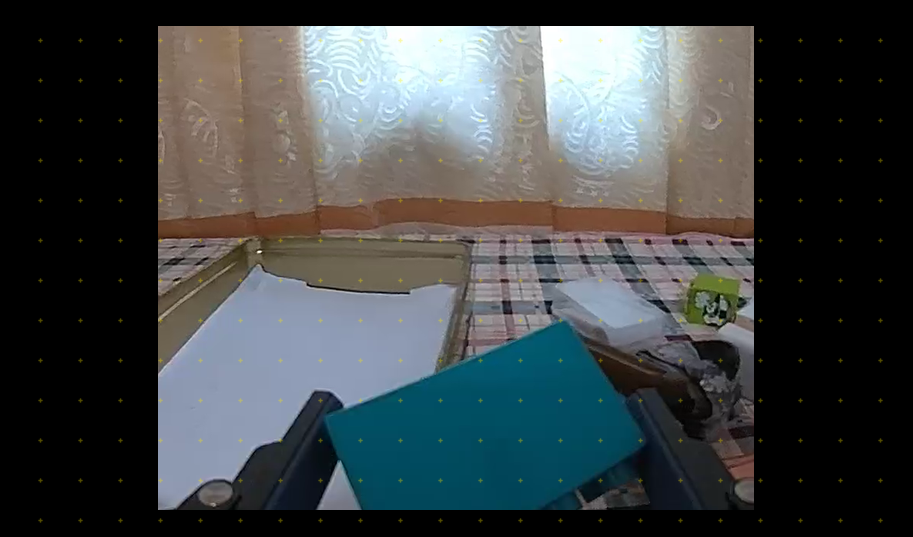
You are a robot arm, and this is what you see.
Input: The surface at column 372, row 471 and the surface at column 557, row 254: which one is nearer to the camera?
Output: the surface at column 372, row 471
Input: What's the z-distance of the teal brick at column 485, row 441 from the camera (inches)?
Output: roughly 3.7 inches
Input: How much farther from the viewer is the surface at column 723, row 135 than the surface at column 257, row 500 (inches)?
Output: roughly 16.7 inches
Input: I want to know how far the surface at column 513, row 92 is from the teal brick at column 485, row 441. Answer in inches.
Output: roughly 17.8 inches
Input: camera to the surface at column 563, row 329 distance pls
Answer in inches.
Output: roughly 4.4 inches
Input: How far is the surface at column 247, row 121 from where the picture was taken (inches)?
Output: roughly 19.6 inches
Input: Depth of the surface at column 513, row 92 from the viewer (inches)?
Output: roughly 19.0 inches
